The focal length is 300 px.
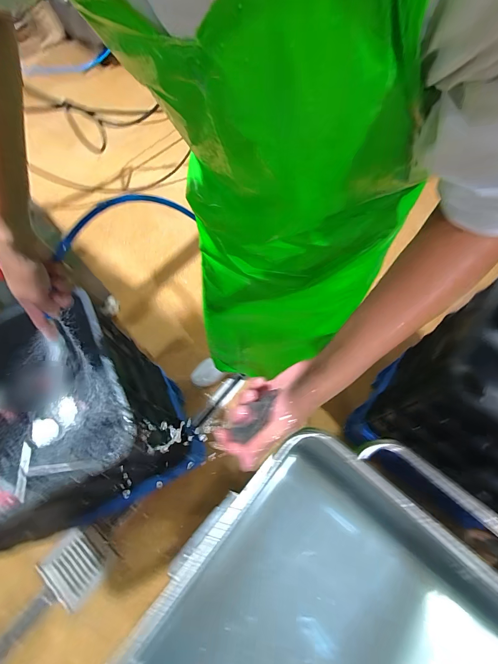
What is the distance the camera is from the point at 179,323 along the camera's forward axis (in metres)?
1.373

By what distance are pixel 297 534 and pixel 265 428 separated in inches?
26.06

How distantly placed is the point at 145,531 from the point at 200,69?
1.231 metres

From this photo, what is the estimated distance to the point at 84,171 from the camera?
162.4 centimetres

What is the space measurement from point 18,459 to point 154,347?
0.658m

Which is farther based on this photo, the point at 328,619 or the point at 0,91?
the point at 328,619

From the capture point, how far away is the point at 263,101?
18.6cm

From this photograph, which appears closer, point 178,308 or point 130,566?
point 130,566

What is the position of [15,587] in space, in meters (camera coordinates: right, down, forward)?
(-0.758, 0.828, 0.969)

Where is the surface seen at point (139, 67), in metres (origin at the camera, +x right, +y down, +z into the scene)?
(-0.081, -0.196, 0.221)

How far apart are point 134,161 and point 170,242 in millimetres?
688

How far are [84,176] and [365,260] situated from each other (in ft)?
5.689

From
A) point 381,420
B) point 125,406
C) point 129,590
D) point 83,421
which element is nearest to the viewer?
point 125,406

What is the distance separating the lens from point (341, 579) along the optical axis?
0.754m

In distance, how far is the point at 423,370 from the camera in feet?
2.115

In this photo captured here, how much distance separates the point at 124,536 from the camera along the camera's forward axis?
39.49 inches

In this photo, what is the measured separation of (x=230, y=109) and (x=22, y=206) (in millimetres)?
303

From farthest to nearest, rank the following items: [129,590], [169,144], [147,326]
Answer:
[169,144]
[147,326]
[129,590]

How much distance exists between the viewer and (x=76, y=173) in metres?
1.593

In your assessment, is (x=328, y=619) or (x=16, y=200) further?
(x=328, y=619)

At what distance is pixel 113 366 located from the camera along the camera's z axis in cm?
52.4

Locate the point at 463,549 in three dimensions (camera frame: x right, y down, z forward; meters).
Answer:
(0.293, 0.296, 0.407)

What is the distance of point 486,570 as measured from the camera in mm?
410
